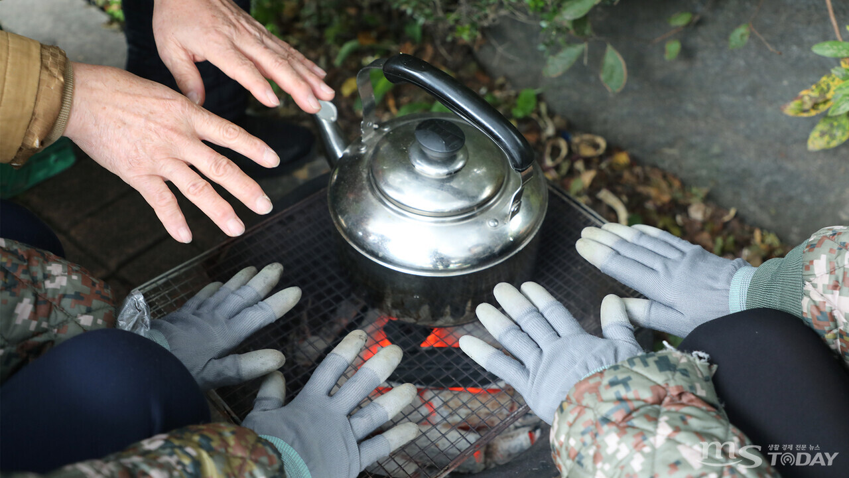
From the viewpoint of this shot, is the kettle lid under 2 m away? Answer yes or no.
yes
Give me the depth of the black shoe. Answer in m.
1.132
Give an estimate of the distance between the gray work glove seen at (x=546, y=344) and the stainless steel kettle seen at (x=433, y=199). Answer in m.
0.169
Tell me which of the stainless steel kettle and the surface at (x=716, y=82) sits nearer to the lens.
stainless steel kettle
How far is the kettle lid seen at (x=436, y=166) to the black shoe seen at (x=278, y=141)? Answer in m.
0.498
